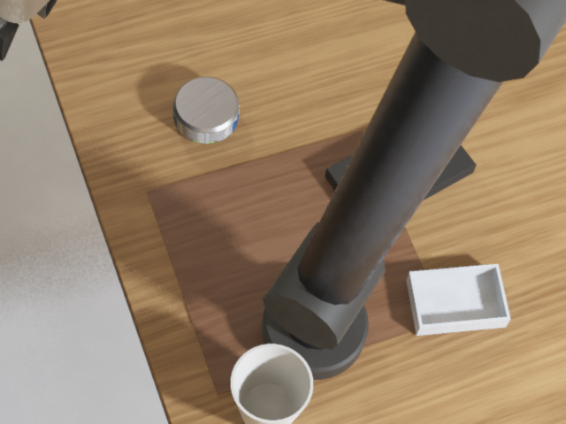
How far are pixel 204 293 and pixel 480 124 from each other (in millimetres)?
436

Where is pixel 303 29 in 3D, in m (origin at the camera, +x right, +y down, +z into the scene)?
(0.028, -0.248, 1.635)

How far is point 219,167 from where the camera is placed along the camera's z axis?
1530 mm

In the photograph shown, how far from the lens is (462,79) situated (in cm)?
82.4

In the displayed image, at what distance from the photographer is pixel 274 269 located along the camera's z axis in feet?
4.816

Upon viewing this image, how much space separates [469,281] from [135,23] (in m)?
0.565

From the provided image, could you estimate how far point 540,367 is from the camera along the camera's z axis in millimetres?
1435

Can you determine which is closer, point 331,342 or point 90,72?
point 331,342

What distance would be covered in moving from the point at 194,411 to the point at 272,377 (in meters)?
0.098

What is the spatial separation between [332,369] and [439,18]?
696 mm

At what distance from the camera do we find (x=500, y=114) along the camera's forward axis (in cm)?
159.4

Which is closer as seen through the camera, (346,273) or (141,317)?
(346,273)

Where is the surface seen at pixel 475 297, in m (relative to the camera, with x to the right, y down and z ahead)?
(0.235, 0.104, 1.465)

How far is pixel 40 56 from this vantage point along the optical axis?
2.531 metres

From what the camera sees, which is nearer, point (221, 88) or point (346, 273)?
point (346, 273)

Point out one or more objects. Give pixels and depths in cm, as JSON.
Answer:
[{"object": "can", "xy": [206, 109], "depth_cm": 152.6}]

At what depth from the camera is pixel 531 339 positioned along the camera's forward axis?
1451 millimetres

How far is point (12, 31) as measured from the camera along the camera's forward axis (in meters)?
1.156
